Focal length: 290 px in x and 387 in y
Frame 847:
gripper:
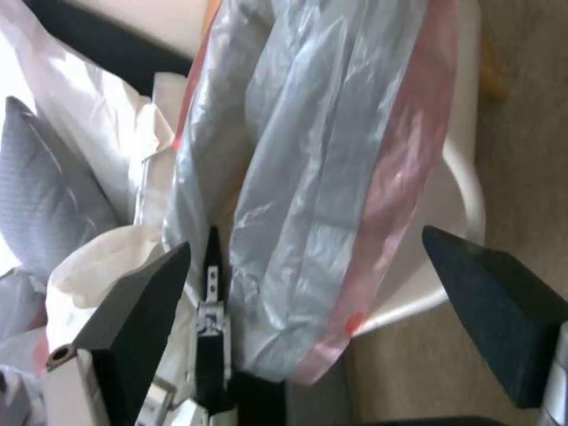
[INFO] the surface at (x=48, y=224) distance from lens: 57.0 centimetres
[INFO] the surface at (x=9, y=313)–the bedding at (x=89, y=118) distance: 34.8 centimetres
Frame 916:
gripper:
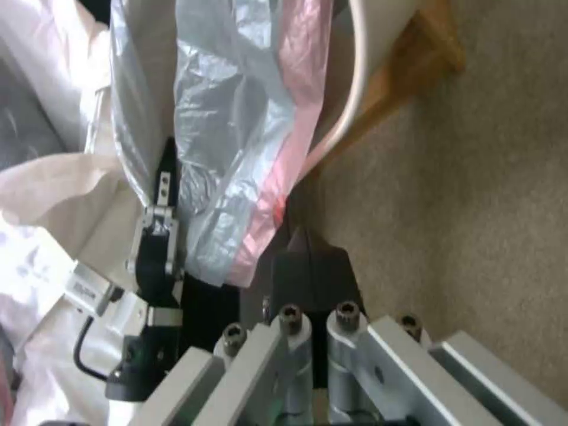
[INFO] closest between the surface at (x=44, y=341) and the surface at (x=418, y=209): the surface at (x=44, y=341)
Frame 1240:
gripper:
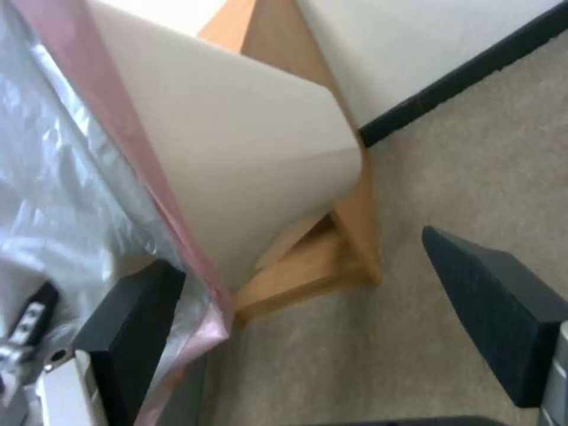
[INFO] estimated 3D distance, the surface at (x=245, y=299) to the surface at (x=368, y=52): 54.3 centimetres
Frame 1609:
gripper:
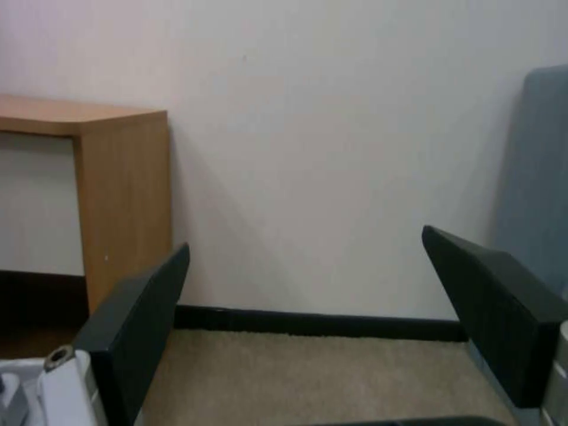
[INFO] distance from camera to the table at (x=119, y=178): 44.7 centimetres
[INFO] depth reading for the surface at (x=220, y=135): 68.5 centimetres
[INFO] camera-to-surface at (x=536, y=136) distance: 60.6 centimetres
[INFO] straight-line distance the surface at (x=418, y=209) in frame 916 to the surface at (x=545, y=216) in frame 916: 18.5 centimetres
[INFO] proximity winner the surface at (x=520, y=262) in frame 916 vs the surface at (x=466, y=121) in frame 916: the surface at (x=520, y=262) in frame 916
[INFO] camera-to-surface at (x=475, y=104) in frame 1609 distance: 69.4 centimetres
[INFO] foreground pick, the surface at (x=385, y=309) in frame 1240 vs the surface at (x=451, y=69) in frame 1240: the surface at (x=385, y=309) in frame 1240
